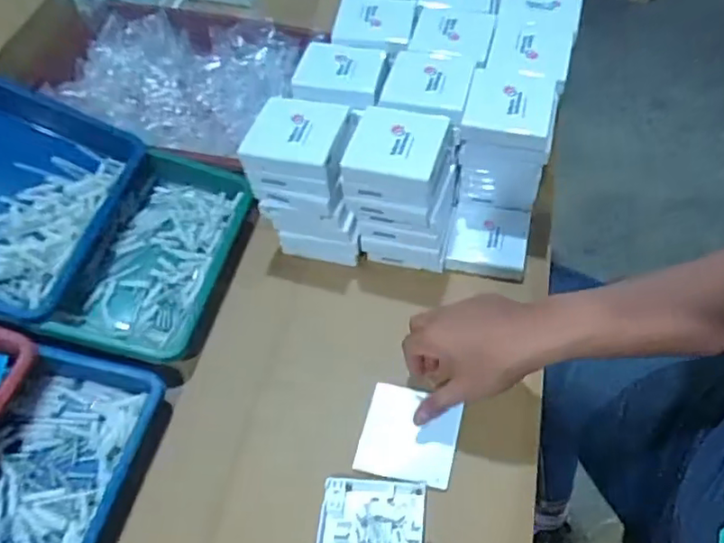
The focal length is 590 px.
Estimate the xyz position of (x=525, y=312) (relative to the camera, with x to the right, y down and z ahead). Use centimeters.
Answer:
(13.3, 3.3, 46.7)

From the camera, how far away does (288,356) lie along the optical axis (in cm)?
63.0

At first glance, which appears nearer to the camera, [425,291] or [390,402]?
[390,402]

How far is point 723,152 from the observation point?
77.98 inches

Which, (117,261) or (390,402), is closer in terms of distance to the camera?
(390,402)

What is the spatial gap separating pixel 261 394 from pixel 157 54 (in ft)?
1.52

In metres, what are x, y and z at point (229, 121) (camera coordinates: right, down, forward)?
(-0.157, -0.180, 0.745)

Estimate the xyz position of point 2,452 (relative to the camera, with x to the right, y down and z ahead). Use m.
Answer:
(-0.299, 0.153, 0.530)

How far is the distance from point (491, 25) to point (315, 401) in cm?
45.7

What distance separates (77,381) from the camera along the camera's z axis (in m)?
0.57

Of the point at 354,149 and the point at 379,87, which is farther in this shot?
the point at 379,87

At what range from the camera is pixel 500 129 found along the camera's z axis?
0.57m

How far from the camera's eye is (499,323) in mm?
471

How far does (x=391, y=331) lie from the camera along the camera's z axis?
2.084 ft

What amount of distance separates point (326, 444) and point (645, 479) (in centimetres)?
31.4

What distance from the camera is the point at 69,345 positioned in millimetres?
558

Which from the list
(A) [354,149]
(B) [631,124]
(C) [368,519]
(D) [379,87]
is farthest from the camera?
(B) [631,124]

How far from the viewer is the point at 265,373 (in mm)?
622

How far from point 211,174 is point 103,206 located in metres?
0.11

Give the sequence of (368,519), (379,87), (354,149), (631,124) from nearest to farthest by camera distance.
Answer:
(368,519) → (354,149) → (379,87) → (631,124)

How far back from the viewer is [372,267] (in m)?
0.66

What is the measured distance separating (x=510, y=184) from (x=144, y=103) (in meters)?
0.47

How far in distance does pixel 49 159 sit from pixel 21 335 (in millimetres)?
208
